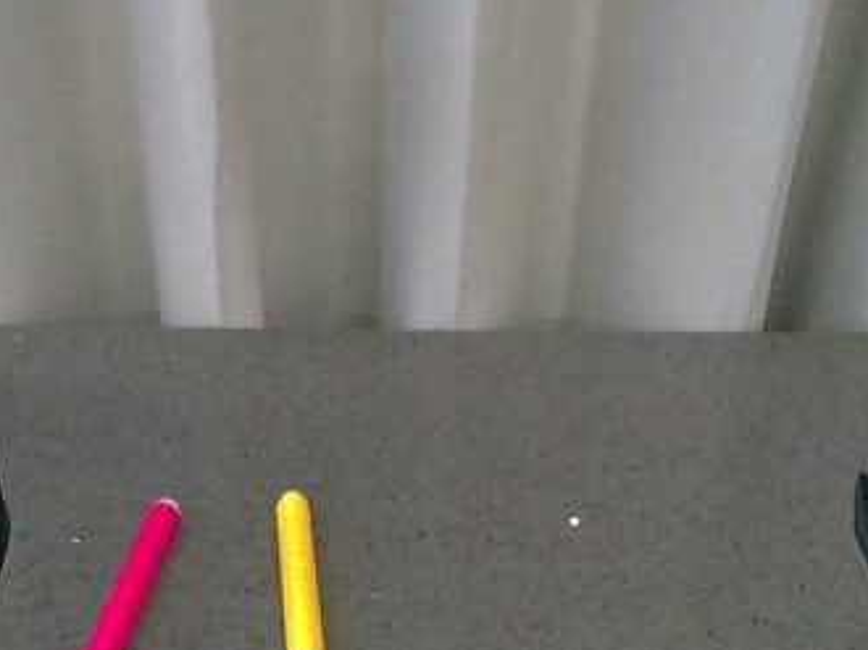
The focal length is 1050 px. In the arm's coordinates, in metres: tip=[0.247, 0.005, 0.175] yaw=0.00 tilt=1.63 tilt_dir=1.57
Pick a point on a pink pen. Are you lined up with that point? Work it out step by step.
Pink pen: at (114, 627)
Spot straight below the gripper: below the image
Offset right in the image ≈ -0.105 m
Offset up in the image ≈ 0.235 m
Image right, in the arm's axes = (cos(yaw), sin(yaw)) = (cos(0.00), sin(0.00)) = (1.000, 0.000)
Image up, in the arm's axes = (-sin(yaw), cos(yaw)) = (0.000, 1.000)
Move = offset right × image right + offset up × image up = -0.105 × (1.000, 0.000) + 0.235 × (0.000, 1.000) = (-0.105, 0.235) m
Goal = tip + move = (0.247, 0.005) + (-0.105, 0.235) = (0.142, 0.240) m
Length of the move = √((-0.105)² + 0.235²) = 0.257 m
Lined up (within 0.02 m)? 0.257 ≥ 0.02, so no
